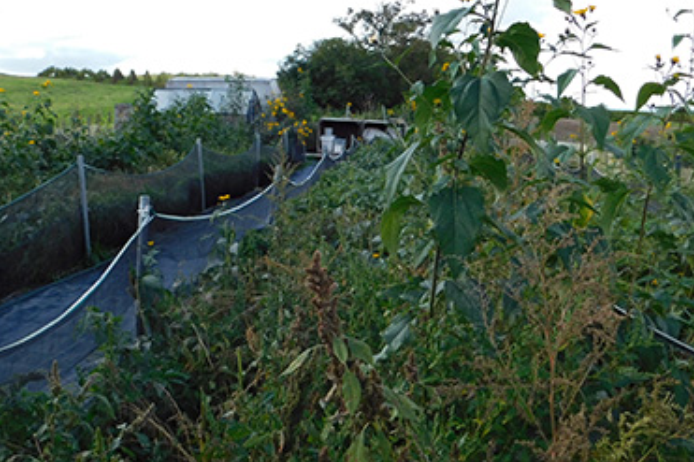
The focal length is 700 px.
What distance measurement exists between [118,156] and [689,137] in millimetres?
7433

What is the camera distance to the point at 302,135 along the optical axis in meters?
16.3

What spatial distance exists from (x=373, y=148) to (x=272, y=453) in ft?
25.5

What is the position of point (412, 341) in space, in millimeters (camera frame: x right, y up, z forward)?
(192, -323, 2120)

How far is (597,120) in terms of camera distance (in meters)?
2.08

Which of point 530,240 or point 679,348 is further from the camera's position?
point 679,348

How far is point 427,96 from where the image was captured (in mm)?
1958

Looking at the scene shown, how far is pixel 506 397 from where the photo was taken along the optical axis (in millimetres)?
1787

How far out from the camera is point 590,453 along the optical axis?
1.79m

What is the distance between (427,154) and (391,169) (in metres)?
0.68

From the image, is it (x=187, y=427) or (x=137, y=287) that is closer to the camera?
(x=187, y=427)

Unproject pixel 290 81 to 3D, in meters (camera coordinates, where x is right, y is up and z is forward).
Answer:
(-1.76, 4.68, 21.70)

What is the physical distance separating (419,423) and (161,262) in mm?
2607

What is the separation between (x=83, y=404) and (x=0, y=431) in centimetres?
26

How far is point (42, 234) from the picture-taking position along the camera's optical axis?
627cm

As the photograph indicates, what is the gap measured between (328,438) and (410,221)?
1.51m

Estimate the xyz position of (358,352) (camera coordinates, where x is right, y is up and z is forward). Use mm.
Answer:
(21, -232, 1379)

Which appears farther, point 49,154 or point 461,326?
point 49,154

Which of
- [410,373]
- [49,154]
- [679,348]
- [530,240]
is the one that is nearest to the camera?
[410,373]

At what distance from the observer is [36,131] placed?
8020 mm

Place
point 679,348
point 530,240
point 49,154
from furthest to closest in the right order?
point 49,154, point 679,348, point 530,240

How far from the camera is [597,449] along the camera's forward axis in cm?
174

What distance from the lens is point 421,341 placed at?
2191mm
